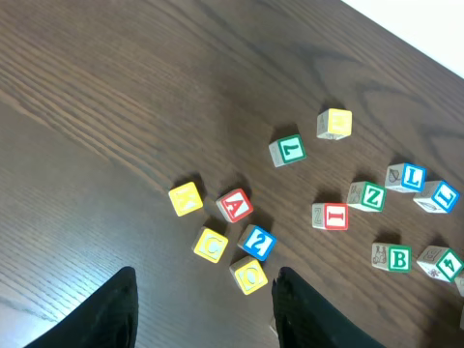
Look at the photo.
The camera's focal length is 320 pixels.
finger-to-block at (436,199) gap - 0.411 metres
the yellow cube at (185,197) left/right of gripper - left
measured depth of the yellow cube at (185,197) - 0.350 metres
